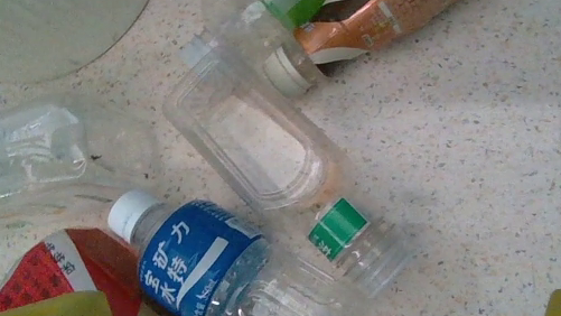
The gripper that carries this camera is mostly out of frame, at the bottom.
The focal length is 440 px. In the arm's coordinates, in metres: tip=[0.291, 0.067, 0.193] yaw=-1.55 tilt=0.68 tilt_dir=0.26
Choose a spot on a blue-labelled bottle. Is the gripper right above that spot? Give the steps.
Blue-labelled bottle: pixel (271, 309)
Where the gripper would land: (376, 268)
Offset right in the image ≈ -0.051 m
Offset up in the image ≈ -0.020 m
Image right, in the arm's axes = (cos(yaw), sin(yaw)) = (cos(-1.55), sin(-1.55)) = (0.021, -1.000)
Image up, in the arm's axes = (-sin(yaw), cos(yaw)) = (1.000, 0.021)
Move = offset right * image right + offset up * image up = -0.051 * (0.021, -1.000) + (-0.020) * (1.000, 0.021) = (-0.021, 0.051) m
New position = tip + move = (0.291, 0.067) + (-0.021, 0.051) = (0.270, 0.118) m
Distance to move = sqrt((-0.021)^2 + 0.051^2) = 0.055 m
Lined up (within 0.02 m)? 0.055 >= 0.02, so no
